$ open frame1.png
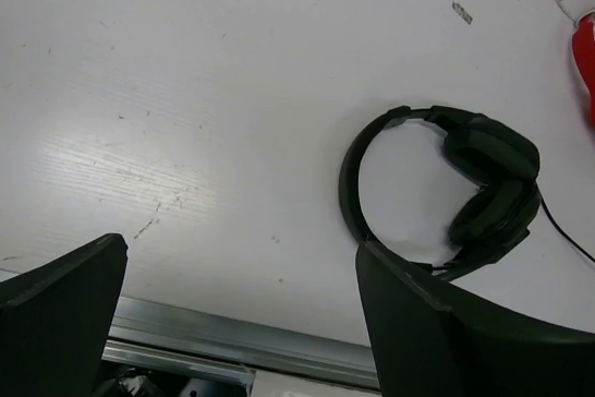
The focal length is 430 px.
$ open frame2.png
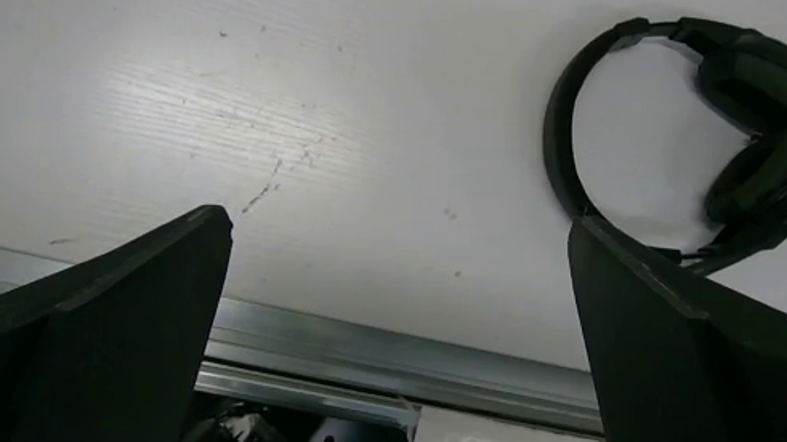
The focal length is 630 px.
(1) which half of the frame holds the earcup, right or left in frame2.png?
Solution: right
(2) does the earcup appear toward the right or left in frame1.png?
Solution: right
